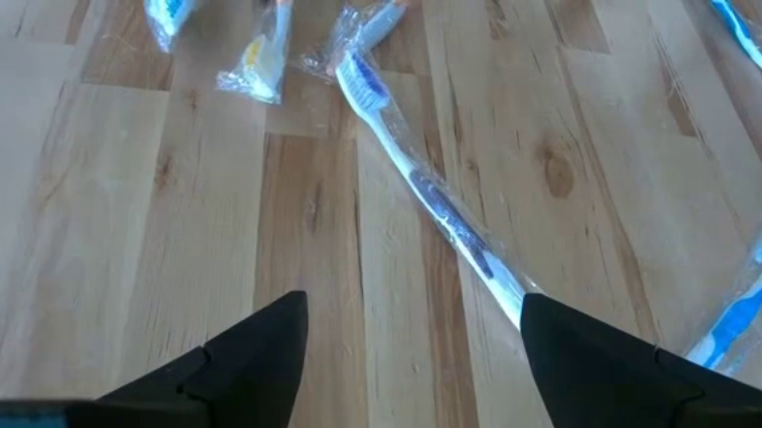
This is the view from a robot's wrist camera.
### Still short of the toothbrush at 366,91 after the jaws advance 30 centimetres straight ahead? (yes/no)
no

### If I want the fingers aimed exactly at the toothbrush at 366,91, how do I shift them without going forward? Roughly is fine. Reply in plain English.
Go 2 centimetres to the left and 5 centimetres up.

